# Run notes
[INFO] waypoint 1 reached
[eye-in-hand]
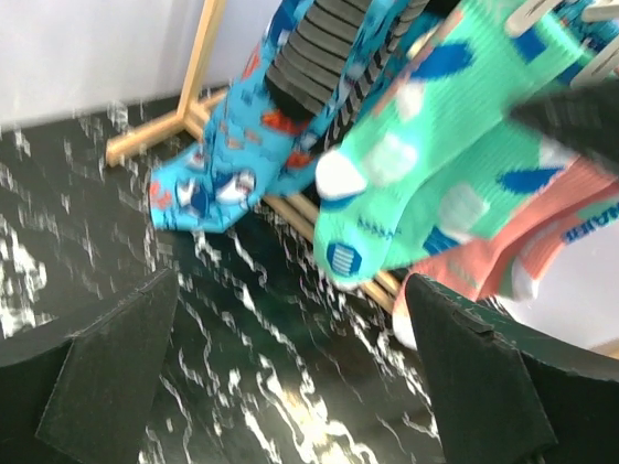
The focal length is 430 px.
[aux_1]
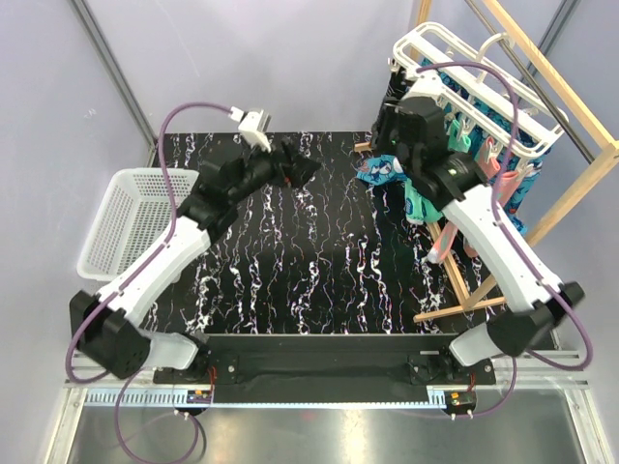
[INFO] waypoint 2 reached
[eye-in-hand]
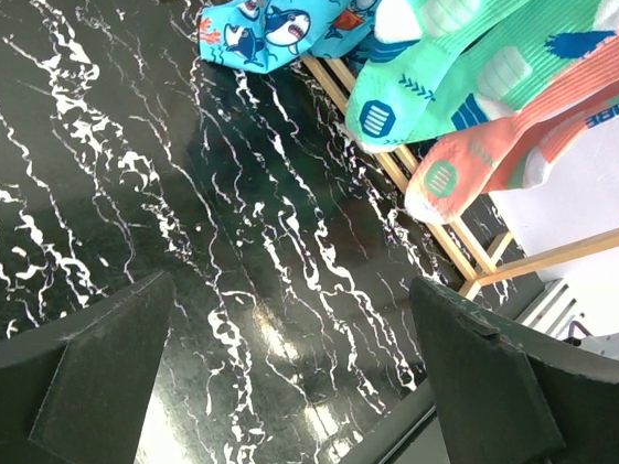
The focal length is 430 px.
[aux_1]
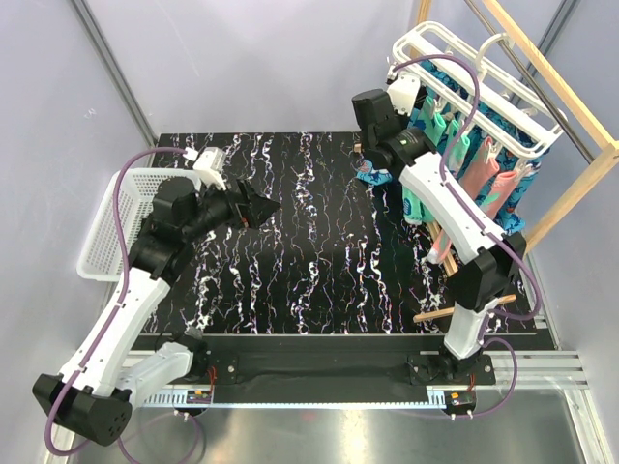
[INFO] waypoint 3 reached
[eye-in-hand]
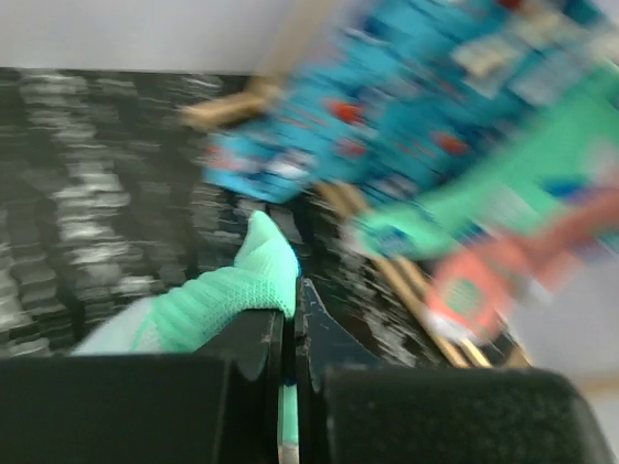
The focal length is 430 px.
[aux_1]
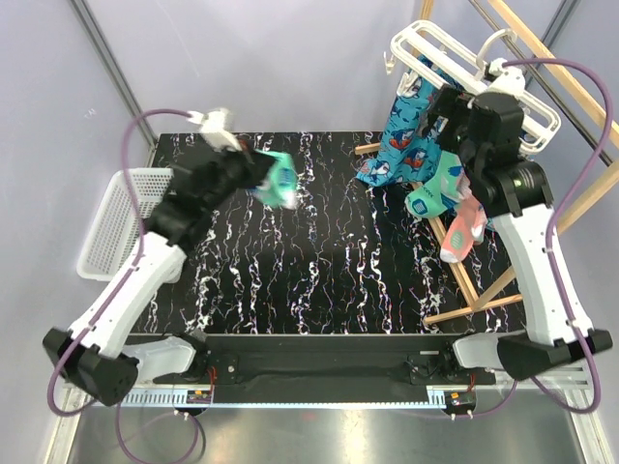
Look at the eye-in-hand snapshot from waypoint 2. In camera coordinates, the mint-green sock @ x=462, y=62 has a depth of 48 cm.
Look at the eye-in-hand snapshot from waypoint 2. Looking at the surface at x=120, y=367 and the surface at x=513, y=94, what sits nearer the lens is the surface at x=120, y=367.
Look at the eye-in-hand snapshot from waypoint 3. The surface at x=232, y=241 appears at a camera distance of 57 cm.
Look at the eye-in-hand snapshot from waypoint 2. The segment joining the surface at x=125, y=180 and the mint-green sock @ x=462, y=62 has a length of 39 cm.
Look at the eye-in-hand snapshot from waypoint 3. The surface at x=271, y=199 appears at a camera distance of 61 cm.
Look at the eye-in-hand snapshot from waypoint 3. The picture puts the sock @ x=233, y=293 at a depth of 11 cm.
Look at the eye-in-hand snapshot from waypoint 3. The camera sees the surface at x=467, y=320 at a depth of 61 cm.
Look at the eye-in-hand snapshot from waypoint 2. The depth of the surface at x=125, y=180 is 44 cm.
